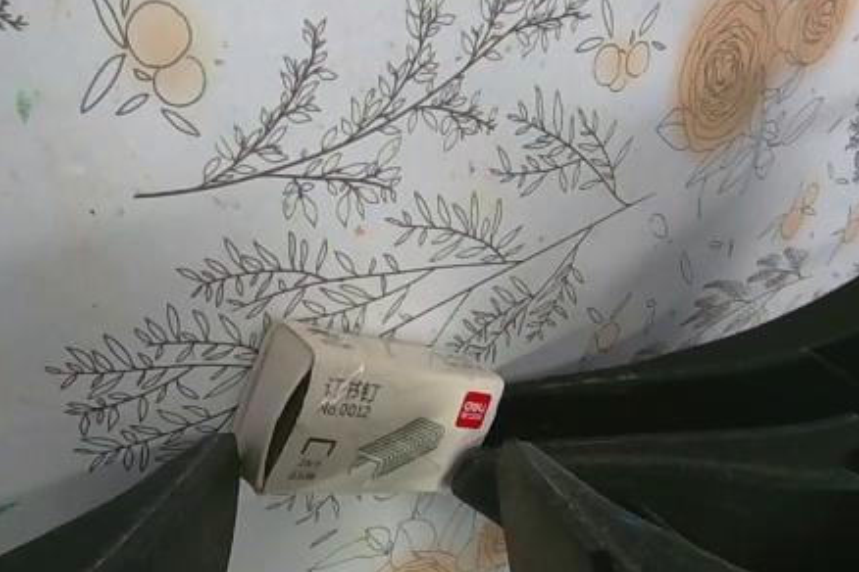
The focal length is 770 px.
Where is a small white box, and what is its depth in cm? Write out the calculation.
Location: (348, 414)
Opposite edges: (352, 493), (380, 338)
Size in pixels = sqrt((380 - 352)**2 + (493 - 338)**2) = 158 px
Real size ~ 3.2 cm
Depth = focal length * real size / size in pixels = 770 * 3.2 / 158 = 15.6 cm
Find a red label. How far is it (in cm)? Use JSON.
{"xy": [475, 404], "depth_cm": 17.0}
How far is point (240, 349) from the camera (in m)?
0.149
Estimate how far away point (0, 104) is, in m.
0.108
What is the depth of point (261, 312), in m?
0.148
